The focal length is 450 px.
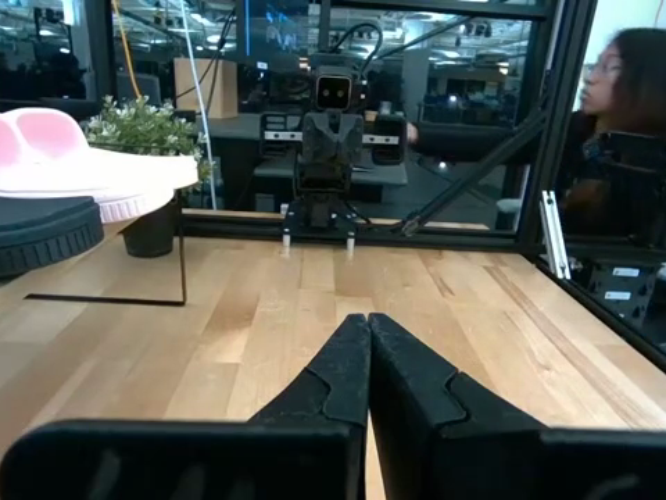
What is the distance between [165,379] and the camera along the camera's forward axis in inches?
15.48

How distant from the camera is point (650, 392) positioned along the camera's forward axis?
422 millimetres

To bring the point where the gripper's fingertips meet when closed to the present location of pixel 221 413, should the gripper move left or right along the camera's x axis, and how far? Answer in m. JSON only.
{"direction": "left", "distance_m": 0.098}

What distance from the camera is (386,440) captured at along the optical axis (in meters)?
0.082

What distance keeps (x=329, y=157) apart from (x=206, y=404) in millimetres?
314

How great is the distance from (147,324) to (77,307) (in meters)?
0.099

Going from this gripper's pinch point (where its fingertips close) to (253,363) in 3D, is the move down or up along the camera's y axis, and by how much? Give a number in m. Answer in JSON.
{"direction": "down", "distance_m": 0.087}

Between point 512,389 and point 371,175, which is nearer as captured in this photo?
point 512,389

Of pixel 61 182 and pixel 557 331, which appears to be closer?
pixel 61 182

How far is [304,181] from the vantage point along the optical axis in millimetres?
736

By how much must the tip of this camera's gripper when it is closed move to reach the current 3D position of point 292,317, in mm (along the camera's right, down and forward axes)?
(-56, 58, 410)

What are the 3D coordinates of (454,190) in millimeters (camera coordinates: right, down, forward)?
(217, -105, 809)

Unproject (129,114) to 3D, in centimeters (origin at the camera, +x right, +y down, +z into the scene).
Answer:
(-26.8, -17.8, 58.7)

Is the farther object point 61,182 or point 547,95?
point 547,95

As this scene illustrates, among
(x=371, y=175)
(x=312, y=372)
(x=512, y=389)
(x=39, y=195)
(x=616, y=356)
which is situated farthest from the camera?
(x=371, y=175)

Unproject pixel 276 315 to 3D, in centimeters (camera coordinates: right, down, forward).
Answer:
(-6.6, 7.7, 52.1)

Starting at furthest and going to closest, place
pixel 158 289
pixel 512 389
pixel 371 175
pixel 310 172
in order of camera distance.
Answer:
pixel 371 175 > pixel 310 172 > pixel 158 289 > pixel 512 389

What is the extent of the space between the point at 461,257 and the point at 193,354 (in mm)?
492

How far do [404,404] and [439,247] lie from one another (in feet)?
2.482

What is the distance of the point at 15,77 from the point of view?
2746 mm

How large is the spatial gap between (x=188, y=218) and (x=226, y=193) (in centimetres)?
30.5

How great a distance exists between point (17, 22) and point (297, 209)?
9.686 ft

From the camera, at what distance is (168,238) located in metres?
0.678

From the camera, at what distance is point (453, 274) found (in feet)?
2.257

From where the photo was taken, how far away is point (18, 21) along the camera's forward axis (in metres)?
2.694

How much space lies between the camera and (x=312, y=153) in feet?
1.853

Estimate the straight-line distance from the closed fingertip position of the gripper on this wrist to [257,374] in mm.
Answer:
326
